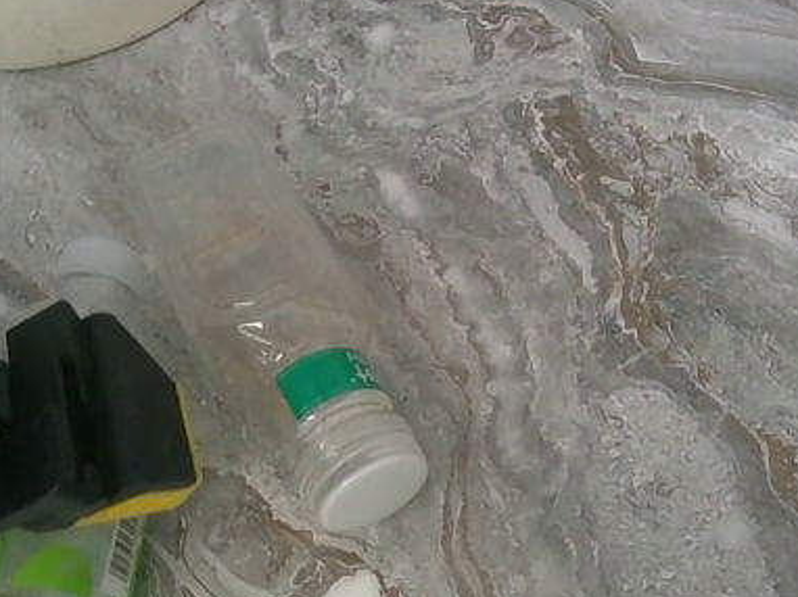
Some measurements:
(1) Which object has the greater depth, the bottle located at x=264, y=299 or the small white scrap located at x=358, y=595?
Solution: bottle
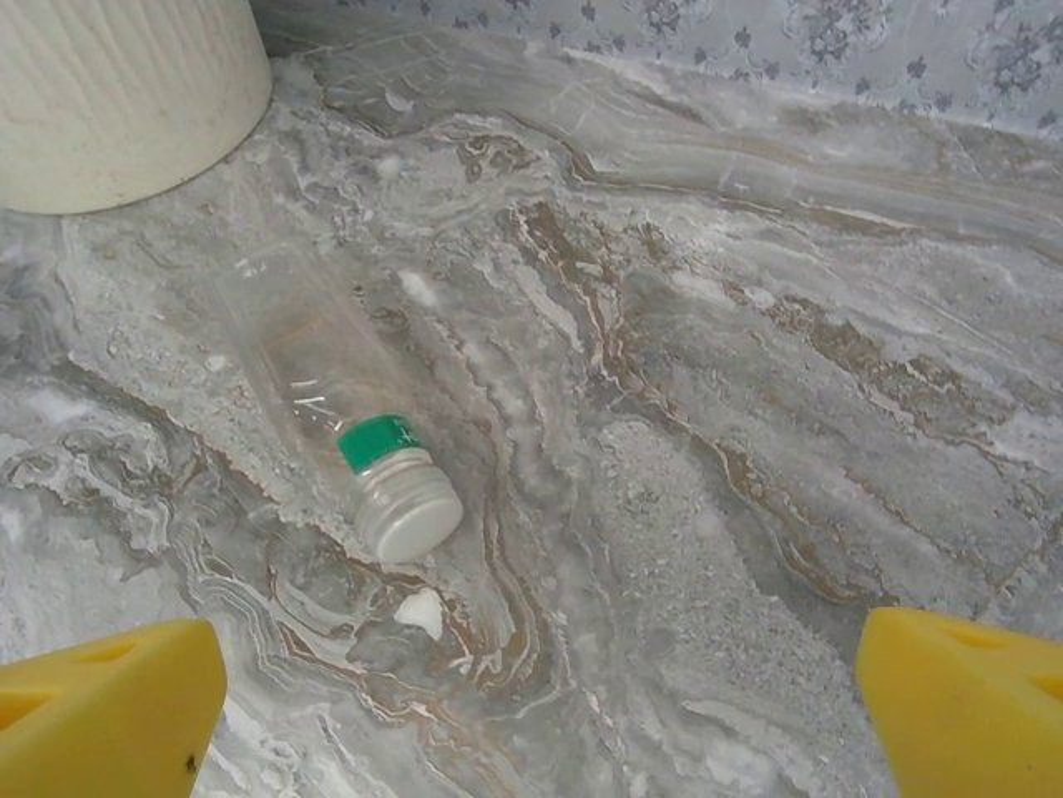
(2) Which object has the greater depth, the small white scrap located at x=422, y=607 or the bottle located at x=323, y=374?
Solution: bottle
